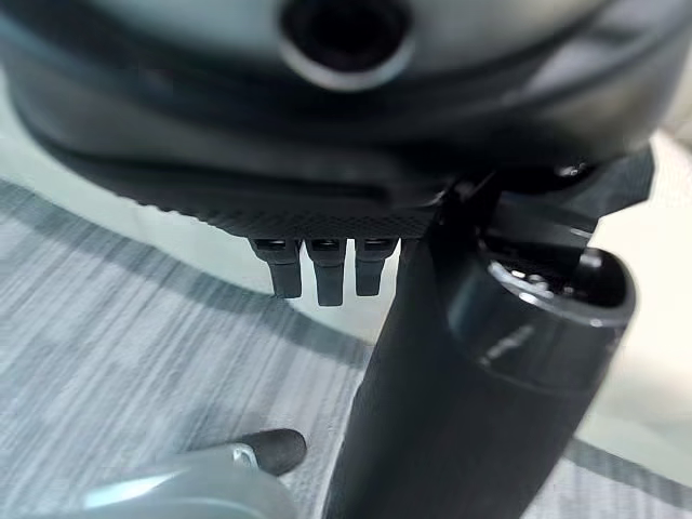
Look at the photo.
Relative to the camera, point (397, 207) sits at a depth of 3 inches.
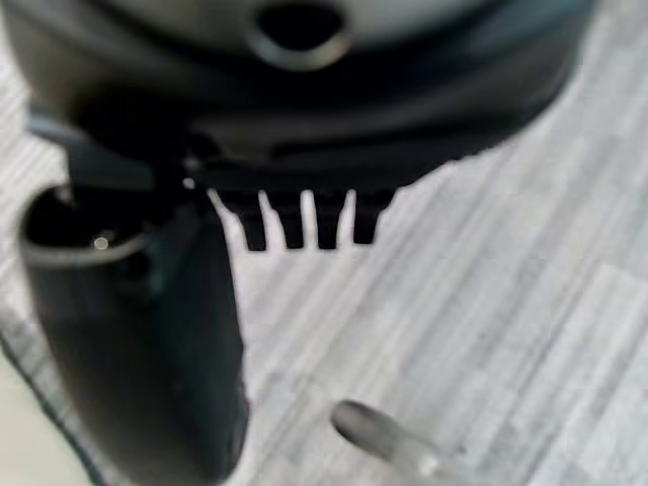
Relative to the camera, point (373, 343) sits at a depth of 23 inches.
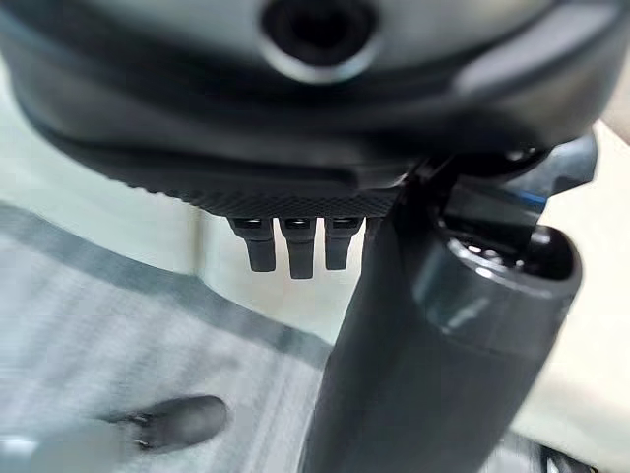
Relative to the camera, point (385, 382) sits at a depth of 3 inches.
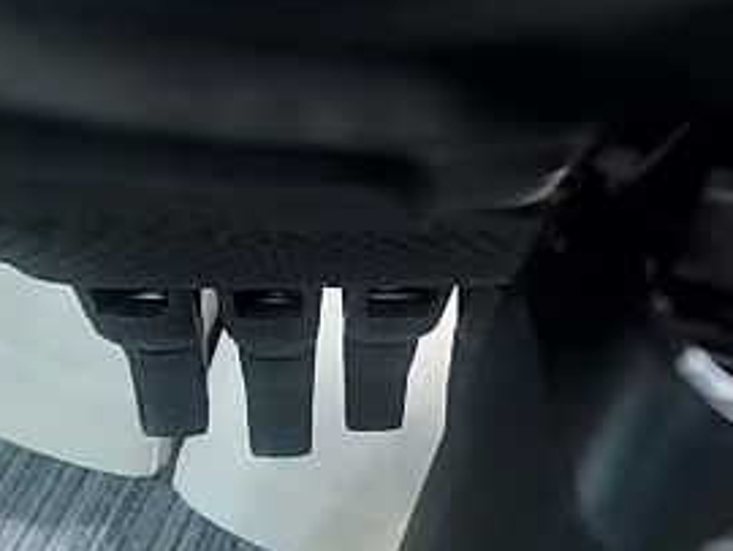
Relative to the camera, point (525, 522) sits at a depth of 3 inches.
